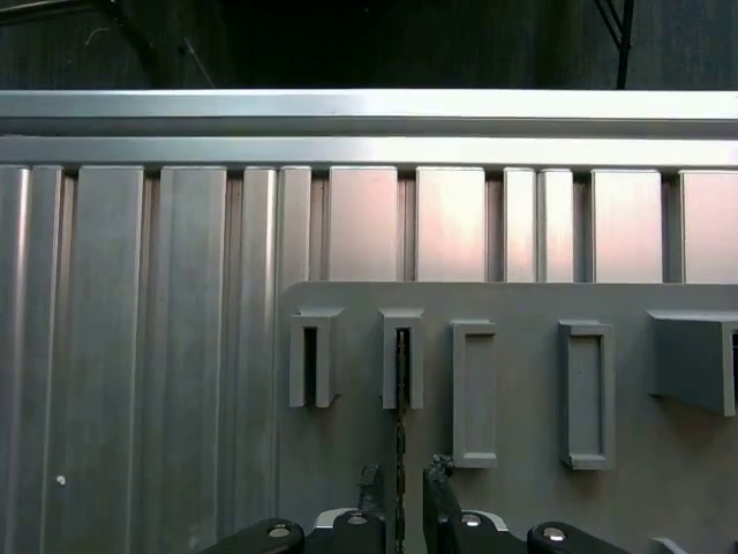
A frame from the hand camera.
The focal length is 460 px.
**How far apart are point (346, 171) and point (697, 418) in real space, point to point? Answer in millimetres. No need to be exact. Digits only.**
187

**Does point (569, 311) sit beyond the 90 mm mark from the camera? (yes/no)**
Yes

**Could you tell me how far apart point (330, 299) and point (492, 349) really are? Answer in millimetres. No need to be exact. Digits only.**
72

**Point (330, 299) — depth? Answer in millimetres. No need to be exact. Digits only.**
200

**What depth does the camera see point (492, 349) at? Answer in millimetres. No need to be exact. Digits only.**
189

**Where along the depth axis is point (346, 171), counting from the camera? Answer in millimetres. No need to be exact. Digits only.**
208

